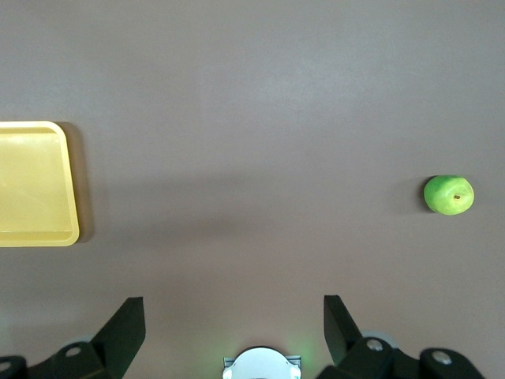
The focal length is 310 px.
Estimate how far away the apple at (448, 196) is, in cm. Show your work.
Physical size ~ 7.7 cm
Endpoints: (448, 175), (448, 215)
Size in the image = 215 - 175 = 40 px
Depth = focal length * physical size / size in the image = 310 * 7.7 / 40 = 59.7 cm
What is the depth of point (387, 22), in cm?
56.9
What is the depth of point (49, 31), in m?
0.593
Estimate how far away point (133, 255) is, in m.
0.690
